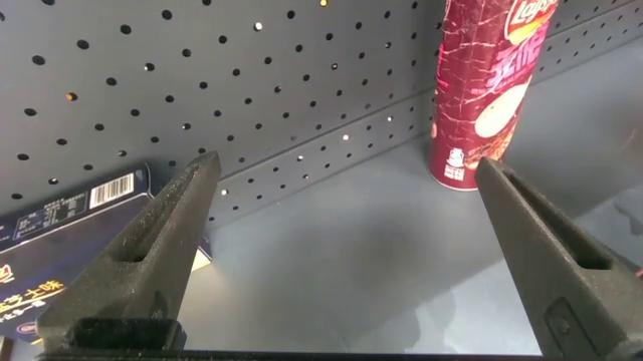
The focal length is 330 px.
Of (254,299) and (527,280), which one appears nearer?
(527,280)

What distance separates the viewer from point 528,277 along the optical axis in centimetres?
9.4

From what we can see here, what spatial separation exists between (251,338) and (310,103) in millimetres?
193

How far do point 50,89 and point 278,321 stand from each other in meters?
0.215

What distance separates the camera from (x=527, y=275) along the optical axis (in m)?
0.094

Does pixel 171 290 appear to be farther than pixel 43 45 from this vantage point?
No

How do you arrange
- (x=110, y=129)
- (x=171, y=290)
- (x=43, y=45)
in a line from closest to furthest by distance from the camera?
(x=171, y=290) < (x=43, y=45) < (x=110, y=129)

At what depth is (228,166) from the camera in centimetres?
28.4

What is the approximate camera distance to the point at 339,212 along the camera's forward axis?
31.3 cm

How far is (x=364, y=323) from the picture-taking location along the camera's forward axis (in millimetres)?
242

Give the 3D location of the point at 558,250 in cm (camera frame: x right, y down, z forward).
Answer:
(5.9, 1.7, 8.2)

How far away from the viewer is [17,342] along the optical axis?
271mm

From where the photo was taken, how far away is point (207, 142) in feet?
0.857

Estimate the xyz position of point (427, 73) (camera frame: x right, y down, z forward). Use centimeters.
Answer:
(9.9, -10.3, 30.9)

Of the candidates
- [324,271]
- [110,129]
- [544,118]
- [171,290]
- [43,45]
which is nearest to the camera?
[171,290]

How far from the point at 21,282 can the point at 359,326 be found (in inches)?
9.48

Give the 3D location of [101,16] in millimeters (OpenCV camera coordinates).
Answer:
(-122, -93, 181)

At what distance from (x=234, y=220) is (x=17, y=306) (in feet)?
0.561

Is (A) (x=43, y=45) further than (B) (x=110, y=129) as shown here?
No

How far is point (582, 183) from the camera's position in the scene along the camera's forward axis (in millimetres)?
295

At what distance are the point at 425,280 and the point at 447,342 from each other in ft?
0.153

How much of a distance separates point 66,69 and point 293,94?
0.147 m

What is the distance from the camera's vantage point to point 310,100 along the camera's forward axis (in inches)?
10.86
